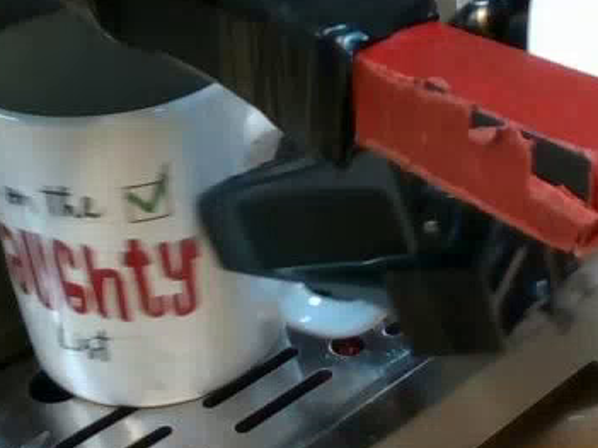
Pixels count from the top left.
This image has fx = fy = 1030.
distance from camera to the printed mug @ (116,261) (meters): 0.28
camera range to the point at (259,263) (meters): 0.26
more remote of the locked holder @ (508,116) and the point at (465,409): point at (465,409)
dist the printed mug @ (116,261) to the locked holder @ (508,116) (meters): 0.16
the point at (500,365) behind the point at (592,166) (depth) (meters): 0.19
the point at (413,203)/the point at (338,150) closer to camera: point at (338,150)
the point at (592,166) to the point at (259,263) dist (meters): 0.14
